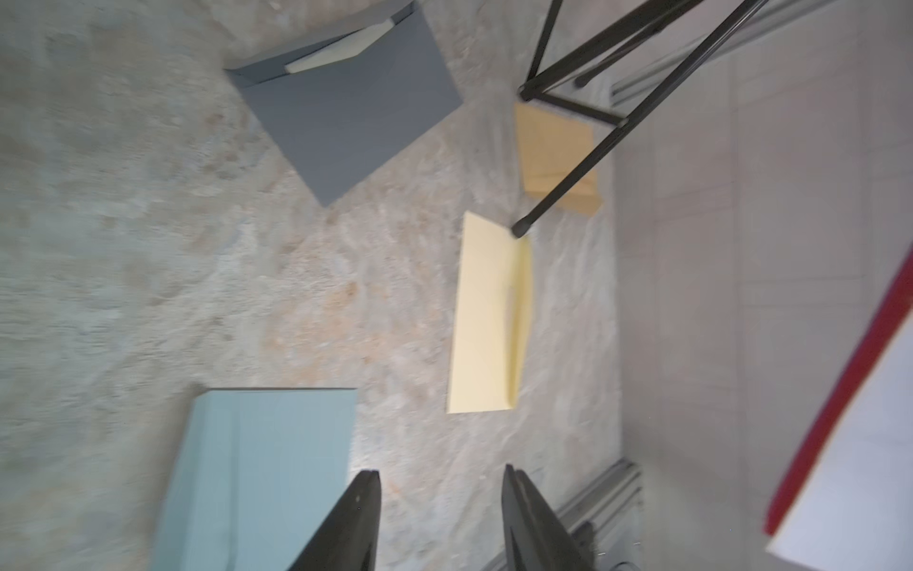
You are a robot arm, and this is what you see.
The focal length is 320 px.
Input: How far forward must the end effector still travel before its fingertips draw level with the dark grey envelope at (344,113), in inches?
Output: 10.1
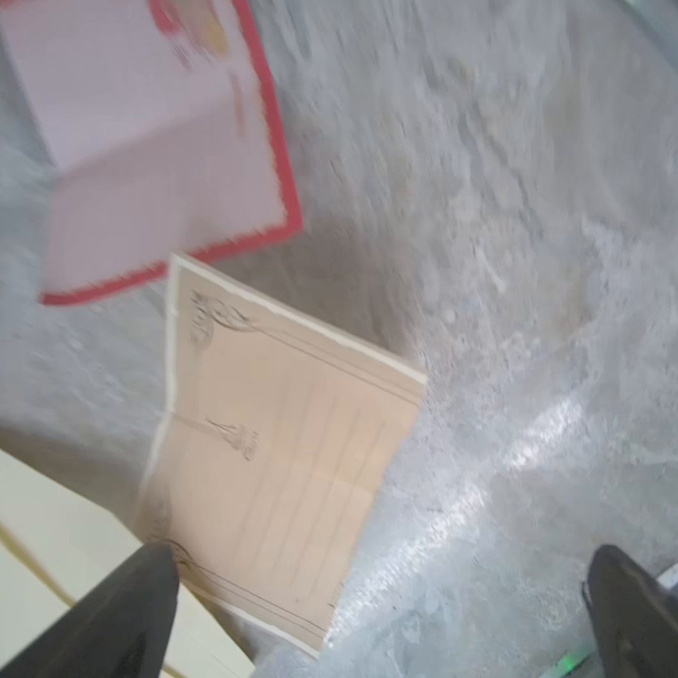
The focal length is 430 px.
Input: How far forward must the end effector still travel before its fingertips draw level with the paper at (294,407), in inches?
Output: 5.0
